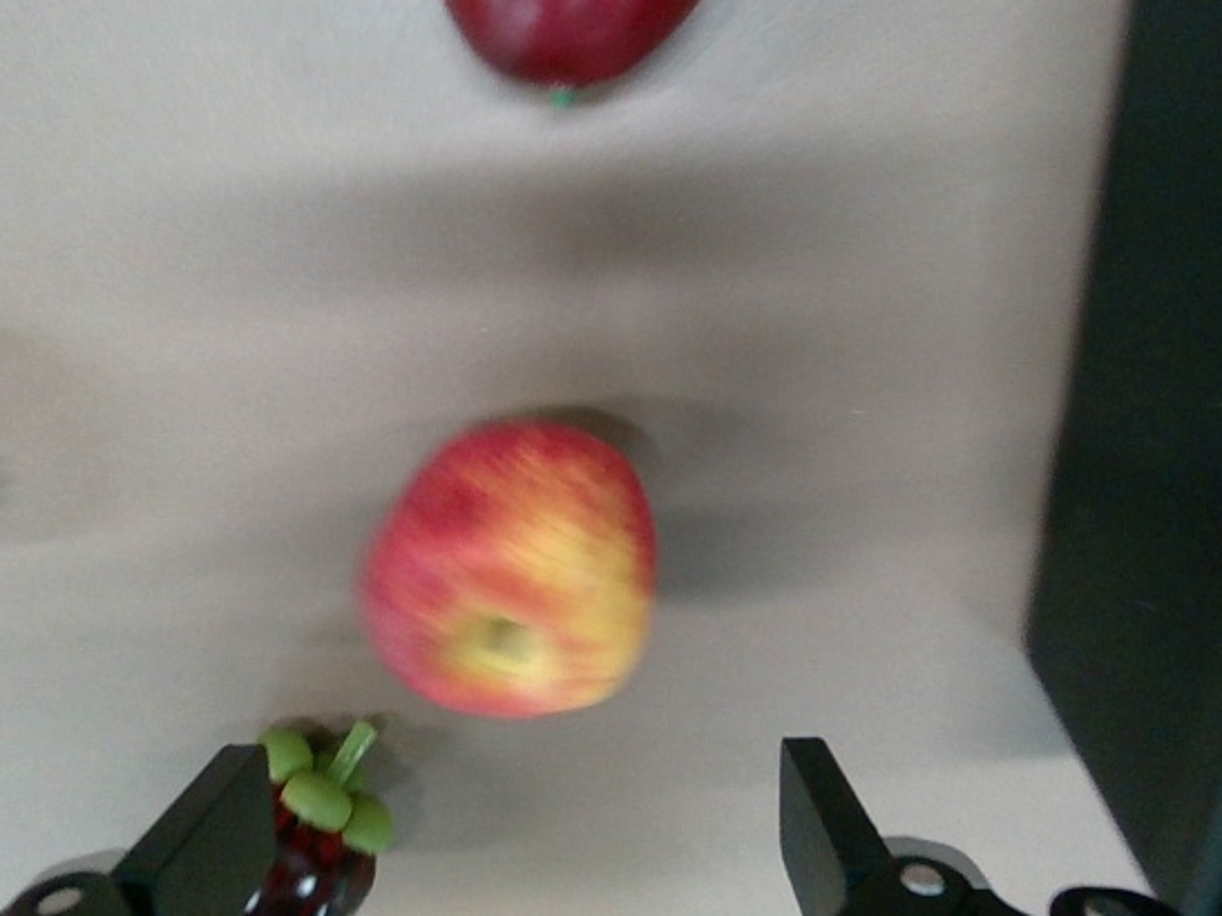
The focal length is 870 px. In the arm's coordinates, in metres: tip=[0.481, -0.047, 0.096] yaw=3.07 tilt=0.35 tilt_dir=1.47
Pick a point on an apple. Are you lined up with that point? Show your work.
Apple: at (510, 568)
Where the gripper would land: (540, 643)
Gap right in the image: about -0.006 m
Gap up in the image: about 0.018 m
Image right, in the arm's axes = (cos(yaw), sin(yaw)) = (cos(3.07), sin(3.07)) = (-0.997, 0.072)
Image up, in the arm's axes = (-sin(yaw), cos(yaw)) = (-0.072, -0.997)
Move = gap right * image right + gap up * image up = -0.006 * (-0.997, 0.072) + 0.018 * (-0.072, -0.997) = (0.005, -0.018) m
Goal = tip + move = (0.481, -0.047) + (0.005, -0.018) = (0.486, -0.065) m
Length of the move = sqrt(0.005^2 + (-0.018)^2) = 0.019 m
Lined up (within 0.02 m)? 0.019 < 0.02, so yes
